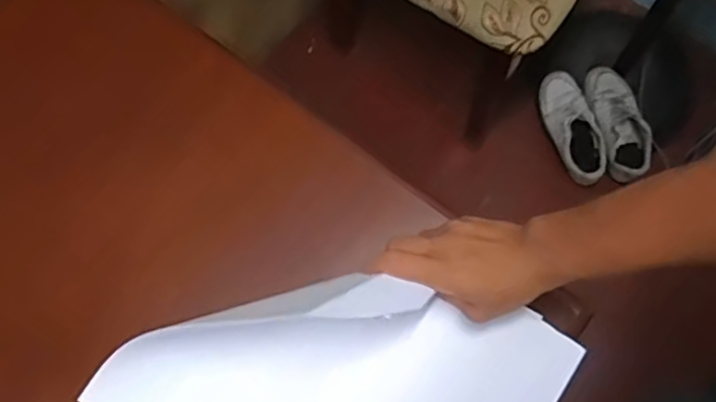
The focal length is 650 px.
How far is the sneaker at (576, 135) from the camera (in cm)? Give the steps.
Edges: (546, 75), (595, 183)
Physical size parallel to the image plane ≈ 26.0 cm
Apparent size = √((595 − 546)² + (183 − 75)²) = 119 px
Depth = focal length × physical size ÷ apparent size = 650 × 26.0 ÷ 119 = 142.0 cm
